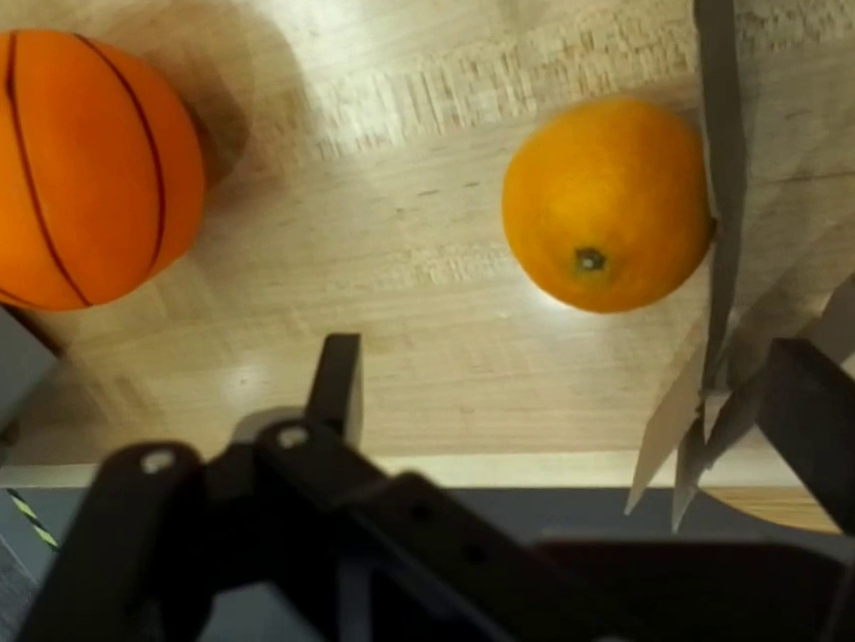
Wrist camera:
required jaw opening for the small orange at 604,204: 1.9 in.
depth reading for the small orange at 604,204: 6.6 in.
